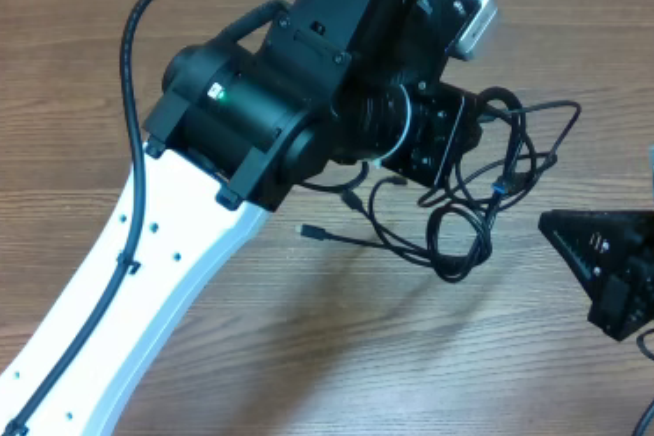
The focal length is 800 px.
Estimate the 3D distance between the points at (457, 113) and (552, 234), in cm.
15.5
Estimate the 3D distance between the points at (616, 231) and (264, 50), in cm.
27.3
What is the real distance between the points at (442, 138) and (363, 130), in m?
0.06
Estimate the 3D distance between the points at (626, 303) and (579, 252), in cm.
8.0
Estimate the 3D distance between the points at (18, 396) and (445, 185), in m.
0.28
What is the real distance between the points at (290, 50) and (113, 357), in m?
0.18
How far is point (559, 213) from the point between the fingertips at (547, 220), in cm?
1.2
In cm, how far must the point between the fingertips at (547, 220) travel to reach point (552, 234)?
1.3
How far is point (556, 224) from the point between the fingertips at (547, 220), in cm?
1.4
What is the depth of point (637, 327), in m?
0.55
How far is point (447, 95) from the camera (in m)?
0.51
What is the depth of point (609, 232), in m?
0.55
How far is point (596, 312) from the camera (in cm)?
54.8
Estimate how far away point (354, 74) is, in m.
0.48
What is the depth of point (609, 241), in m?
0.55
